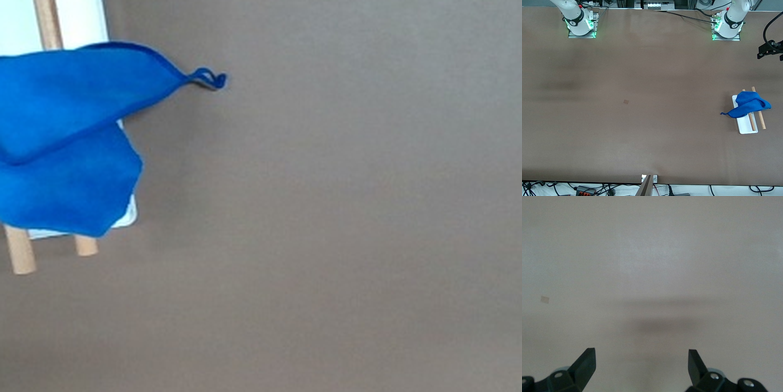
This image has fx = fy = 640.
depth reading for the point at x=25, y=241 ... 42.7 cm
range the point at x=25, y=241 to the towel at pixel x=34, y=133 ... 7.5 cm
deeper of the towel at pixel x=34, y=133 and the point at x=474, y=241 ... the point at x=474, y=241
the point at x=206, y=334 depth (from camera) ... 58.4 cm
